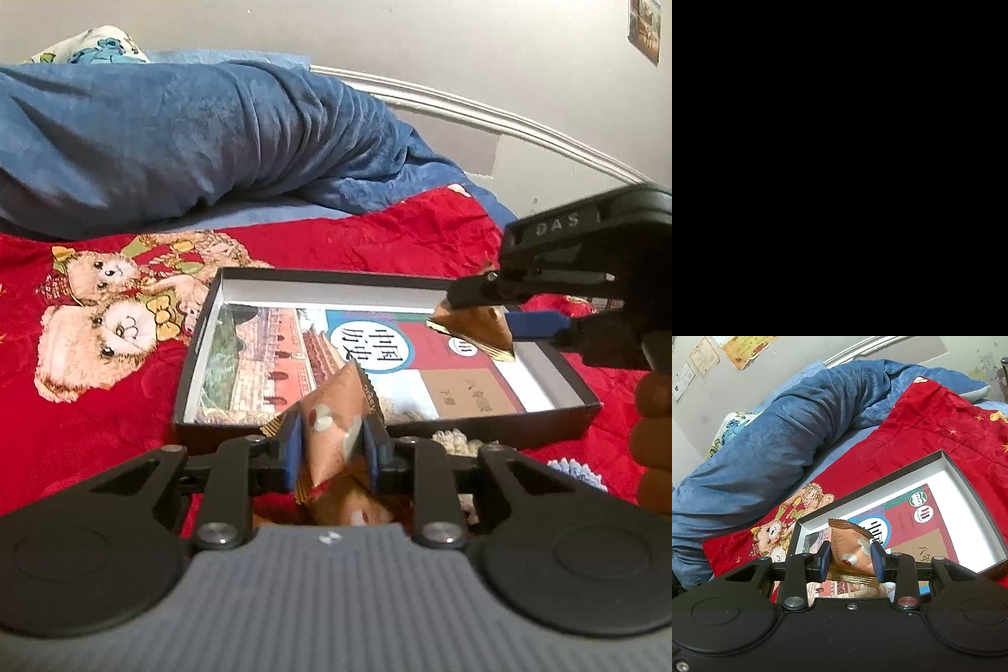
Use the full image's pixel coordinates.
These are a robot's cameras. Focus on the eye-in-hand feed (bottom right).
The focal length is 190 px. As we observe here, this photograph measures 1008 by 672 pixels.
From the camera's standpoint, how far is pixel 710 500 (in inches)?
21.64

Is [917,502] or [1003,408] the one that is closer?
[917,502]

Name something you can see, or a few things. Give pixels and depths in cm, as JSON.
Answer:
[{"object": "black shallow box", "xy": [965, 532], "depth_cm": 19.9}]

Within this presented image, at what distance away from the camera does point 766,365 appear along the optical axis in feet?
2.782

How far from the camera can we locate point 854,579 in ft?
0.452

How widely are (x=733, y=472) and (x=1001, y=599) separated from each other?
2.183 ft

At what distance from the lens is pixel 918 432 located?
421 mm

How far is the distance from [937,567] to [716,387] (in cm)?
141.0

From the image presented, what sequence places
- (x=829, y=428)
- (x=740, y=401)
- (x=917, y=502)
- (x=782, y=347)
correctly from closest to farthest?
(x=917, y=502), (x=829, y=428), (x=782, y=347), (x=740, y=401)

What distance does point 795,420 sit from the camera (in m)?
0.556

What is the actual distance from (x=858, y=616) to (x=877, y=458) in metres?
0.431

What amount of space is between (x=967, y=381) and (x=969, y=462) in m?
0.372

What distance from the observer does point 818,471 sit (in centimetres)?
66.0

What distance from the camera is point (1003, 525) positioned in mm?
171

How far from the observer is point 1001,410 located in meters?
0.323

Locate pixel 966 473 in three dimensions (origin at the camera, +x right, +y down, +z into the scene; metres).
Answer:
(0.201, -0.047, 0.256)

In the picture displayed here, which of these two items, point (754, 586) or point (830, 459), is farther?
point (830, 459)

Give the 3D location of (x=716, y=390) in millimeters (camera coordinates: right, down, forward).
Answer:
(-823, -722, 899)
